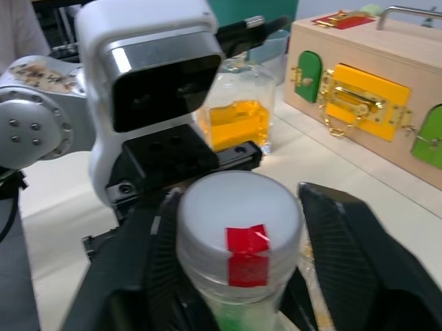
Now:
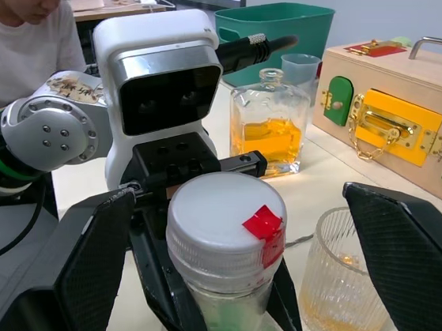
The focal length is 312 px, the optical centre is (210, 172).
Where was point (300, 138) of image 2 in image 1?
[268, 119]
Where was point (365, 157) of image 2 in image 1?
[337, 134]
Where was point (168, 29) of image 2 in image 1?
moved
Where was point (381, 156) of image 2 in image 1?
[352, 132]
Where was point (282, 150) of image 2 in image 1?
[252, 132]
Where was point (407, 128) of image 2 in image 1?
[375, 103]
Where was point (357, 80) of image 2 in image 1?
[326, 54]
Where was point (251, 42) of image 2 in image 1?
moved
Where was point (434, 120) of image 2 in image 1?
[401, 94]
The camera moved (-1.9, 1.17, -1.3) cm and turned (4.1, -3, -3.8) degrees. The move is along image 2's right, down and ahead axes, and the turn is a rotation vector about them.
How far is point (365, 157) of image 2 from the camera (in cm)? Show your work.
Match in image 1: (337, 134)
Lens distortion: small
Corrected for the turn = (337, 134) rotated by (-4.1, 3, 3.8) degrees = (357, 165)
Parallax in x = 357 − 365 = -8 px, too small to triangulate
Depth by eye ≈ 45.6 cm
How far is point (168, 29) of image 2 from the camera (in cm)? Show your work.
Match in image 1: it moved, so can't triangulate
Depth by eye ≈ 11.4 cm
